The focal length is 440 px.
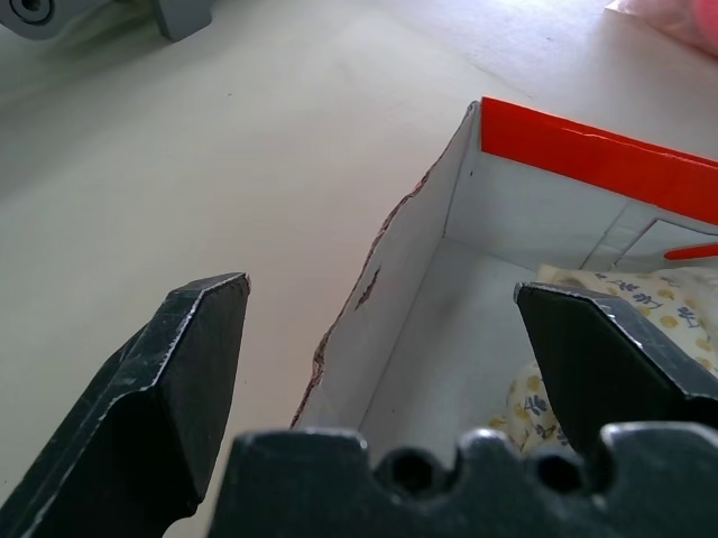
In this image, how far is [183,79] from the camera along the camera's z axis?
0.931ft

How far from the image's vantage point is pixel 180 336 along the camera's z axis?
0.212ft

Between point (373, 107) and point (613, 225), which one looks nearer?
point (613, 225)

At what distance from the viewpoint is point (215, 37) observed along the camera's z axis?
1.031 ft

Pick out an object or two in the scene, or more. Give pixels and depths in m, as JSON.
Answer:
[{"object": "shoebox", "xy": [449, 291], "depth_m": 0.207}]

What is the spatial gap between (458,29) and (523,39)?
0.154 feet

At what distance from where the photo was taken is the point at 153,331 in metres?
0.065

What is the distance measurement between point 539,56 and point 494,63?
34 millimetres

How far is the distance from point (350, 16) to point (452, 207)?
21.1 centimetres

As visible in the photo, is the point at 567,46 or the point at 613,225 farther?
the point at 567,46

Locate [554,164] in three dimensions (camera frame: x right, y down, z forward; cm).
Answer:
(7.8, -4.1, 17.3)

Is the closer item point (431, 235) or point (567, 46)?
point (431, 235)

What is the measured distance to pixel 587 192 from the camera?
0.176 meters

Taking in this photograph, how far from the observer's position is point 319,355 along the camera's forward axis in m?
0.102

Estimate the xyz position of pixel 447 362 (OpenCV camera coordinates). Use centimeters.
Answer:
(3.8, 3.9, 18.5)

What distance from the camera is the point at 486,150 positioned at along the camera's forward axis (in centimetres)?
18.0

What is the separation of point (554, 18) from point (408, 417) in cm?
32.7

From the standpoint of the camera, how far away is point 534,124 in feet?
0.542
